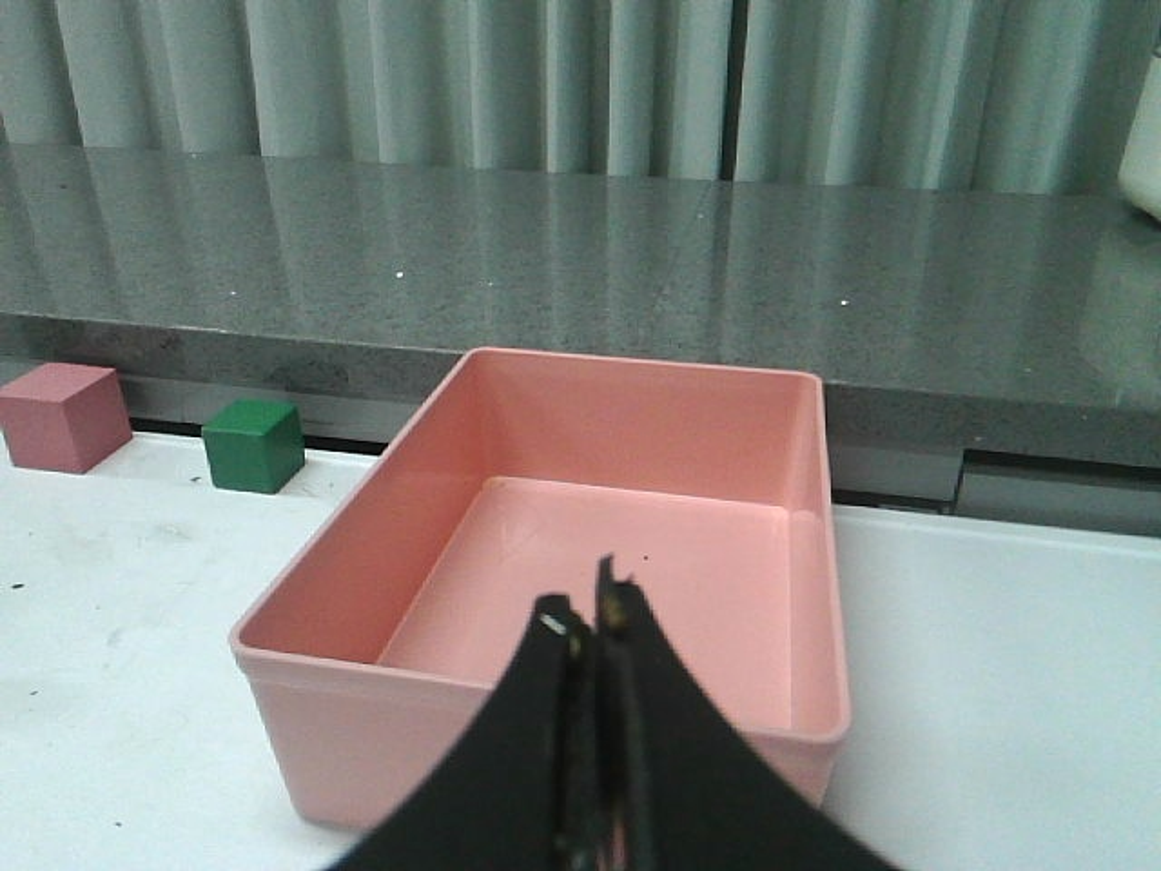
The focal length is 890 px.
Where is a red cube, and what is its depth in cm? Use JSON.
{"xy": [62, 412], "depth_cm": 64.4}
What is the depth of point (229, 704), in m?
0.461
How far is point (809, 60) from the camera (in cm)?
111.0
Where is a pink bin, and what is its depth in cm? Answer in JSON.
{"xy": [541, 463], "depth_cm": 63.9}
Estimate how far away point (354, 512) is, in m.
0.445
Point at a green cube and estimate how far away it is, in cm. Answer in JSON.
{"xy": [256, 454], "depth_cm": 62.8}
